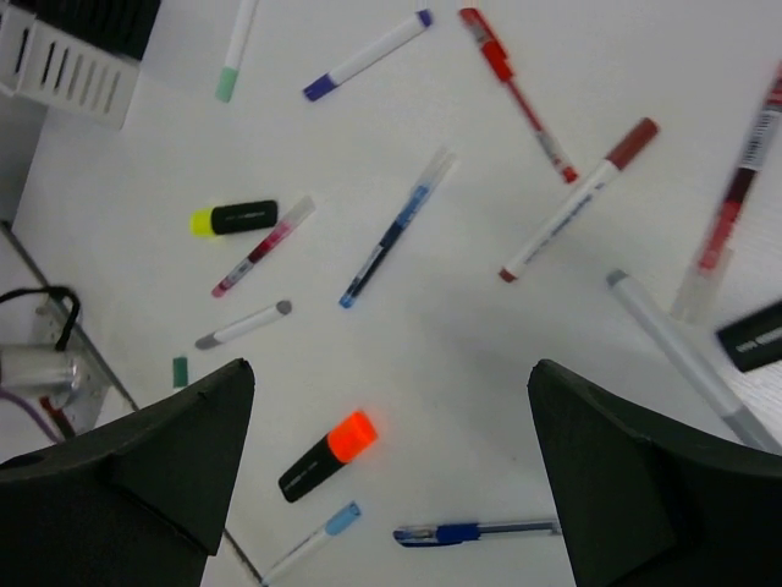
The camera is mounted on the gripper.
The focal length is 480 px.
If you cropped rows off the bottom of the photo one at a time, which of the red pen at [493, 49] or the blue pen at [441, 164] would disappear first?
the blue pen
In top-left-origin pixel coordinates, is the y of the blue pen at [441, 164] minus the y of the red pen at [493, 49] positive or negative?
positive
